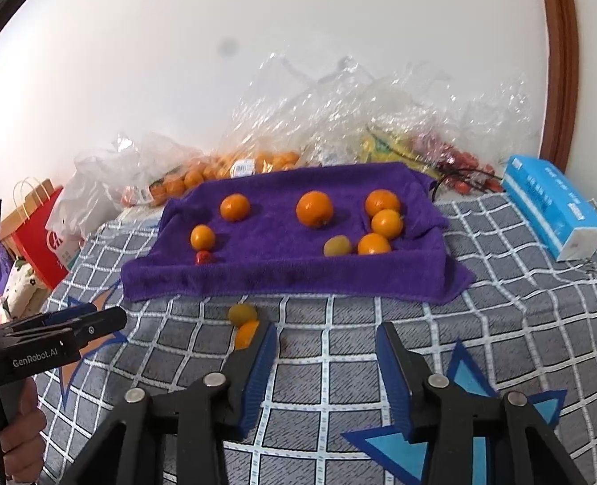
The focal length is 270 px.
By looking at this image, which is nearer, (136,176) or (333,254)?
(333,254)

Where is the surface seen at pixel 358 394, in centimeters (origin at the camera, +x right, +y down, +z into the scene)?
(4.1, 10.8, 17.1)

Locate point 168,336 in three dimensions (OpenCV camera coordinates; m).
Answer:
(-0.131, 0.090, 0.240)

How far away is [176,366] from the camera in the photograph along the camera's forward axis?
0.211 meters

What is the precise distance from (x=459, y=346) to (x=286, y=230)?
23.8 centimetres

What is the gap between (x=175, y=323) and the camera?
0.827ft

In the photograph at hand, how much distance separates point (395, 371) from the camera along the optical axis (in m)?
0.081

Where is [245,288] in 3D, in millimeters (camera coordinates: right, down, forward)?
(-53, 45, 263)

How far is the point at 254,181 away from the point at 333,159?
0.127m

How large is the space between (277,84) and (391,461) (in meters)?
0.500

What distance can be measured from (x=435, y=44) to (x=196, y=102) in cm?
47.8

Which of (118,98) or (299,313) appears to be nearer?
(299,313)

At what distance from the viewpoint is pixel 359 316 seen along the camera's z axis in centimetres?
22.5

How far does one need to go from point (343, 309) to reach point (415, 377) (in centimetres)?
16.1

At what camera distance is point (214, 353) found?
221mm

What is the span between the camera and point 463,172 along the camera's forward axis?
355mm

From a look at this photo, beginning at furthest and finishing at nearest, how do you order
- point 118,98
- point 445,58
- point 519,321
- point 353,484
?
point 118,98
point 445,58
point 519,321
point 353,484

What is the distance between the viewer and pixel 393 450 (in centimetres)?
12.9

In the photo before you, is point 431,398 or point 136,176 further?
point 136,176

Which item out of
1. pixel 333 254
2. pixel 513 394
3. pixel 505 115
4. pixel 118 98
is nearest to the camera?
pixel 513 394

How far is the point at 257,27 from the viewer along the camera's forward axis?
1.274ft

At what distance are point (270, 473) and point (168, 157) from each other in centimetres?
47.3

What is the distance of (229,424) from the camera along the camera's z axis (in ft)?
0.201
